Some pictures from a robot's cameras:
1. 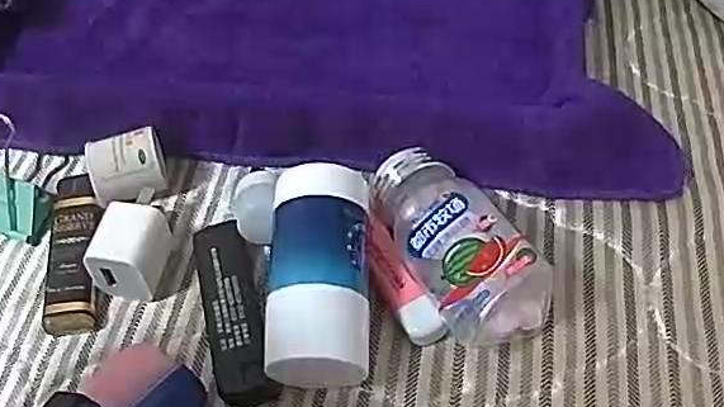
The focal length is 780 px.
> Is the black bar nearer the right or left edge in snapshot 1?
left
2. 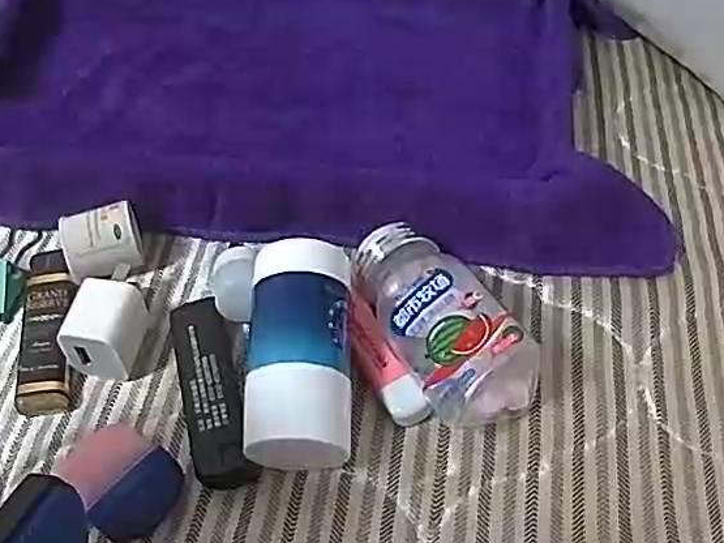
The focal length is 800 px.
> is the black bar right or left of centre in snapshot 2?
left
